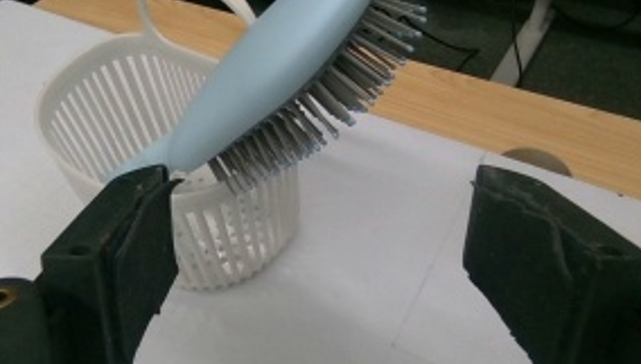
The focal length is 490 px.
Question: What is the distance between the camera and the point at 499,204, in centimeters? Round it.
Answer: 9 centimeters.

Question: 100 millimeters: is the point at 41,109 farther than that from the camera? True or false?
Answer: True.

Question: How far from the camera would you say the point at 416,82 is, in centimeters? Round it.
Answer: 41 centimeters.

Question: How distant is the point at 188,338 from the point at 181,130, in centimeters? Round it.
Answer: 12 centimeters.

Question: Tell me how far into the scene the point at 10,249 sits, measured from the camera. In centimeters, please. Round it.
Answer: 29 centimeters.

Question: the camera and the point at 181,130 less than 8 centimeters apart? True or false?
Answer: False.

